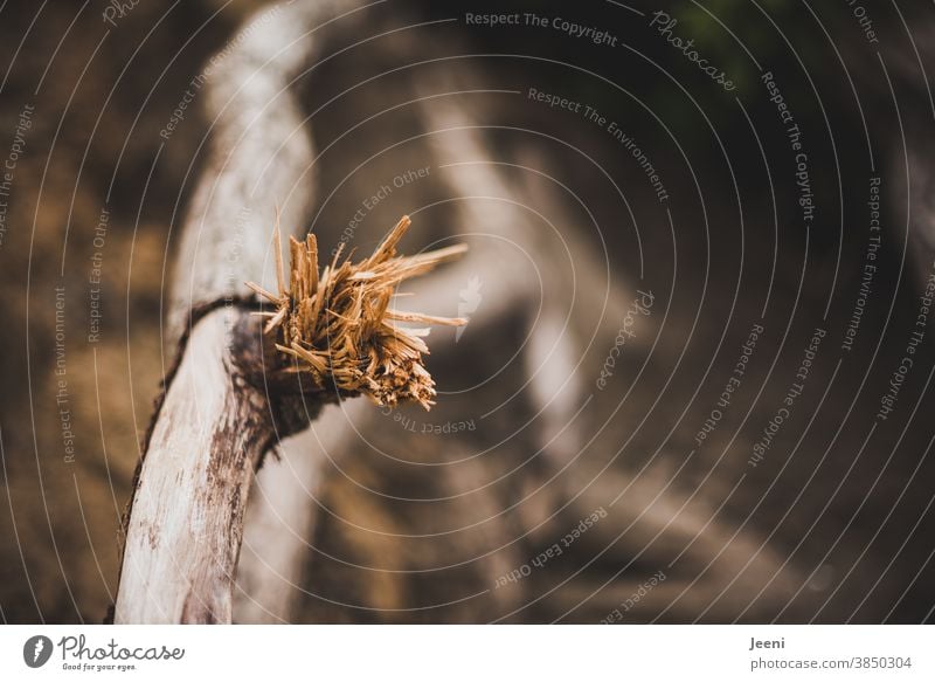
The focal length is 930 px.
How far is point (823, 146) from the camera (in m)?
0.30
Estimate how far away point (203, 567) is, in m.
0.24
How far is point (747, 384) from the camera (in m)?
0.30
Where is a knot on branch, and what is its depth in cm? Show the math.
Location: (353, 321)
Endpoints: (276, 267), (433, 381)
Size in pixels = √((433 - 276)² + (381 - 267)²) = 194 px
True size ≈ 5.0 cm
Depth = focal length × true size / size in pixels = 930 × 5.0 / 194 = 24.0 cm
